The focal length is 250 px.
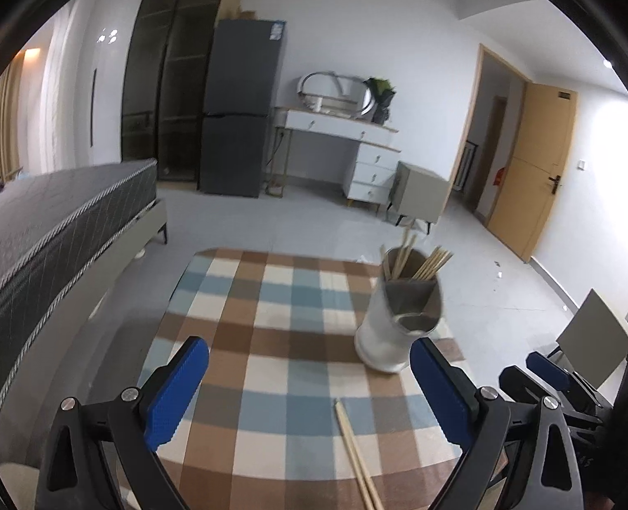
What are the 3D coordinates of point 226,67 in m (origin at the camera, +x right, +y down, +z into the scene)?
(-0.584, -1.307, 1.323)

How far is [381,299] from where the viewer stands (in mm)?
338

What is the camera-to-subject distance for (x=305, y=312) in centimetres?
47.1

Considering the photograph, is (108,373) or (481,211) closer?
(108,373)

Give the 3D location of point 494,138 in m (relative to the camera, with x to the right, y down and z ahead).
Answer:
(2.906, -1.934, 3.026)

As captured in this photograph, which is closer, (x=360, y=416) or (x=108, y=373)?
(x=360, y=416)

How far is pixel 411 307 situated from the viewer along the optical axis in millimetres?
372

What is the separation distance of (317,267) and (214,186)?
1530 mm

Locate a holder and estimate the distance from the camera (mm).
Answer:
[395, 320], 317 mm

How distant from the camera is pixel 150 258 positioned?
1058 mm

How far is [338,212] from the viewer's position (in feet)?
6.422

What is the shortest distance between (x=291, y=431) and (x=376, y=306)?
21.1cm

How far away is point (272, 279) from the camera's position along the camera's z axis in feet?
1.770

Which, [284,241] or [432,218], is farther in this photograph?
[432,218]

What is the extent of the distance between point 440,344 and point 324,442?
1.032ft

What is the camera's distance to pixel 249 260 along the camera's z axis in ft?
1.908

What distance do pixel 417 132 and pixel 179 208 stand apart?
2.157 m

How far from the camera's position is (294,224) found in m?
1.627
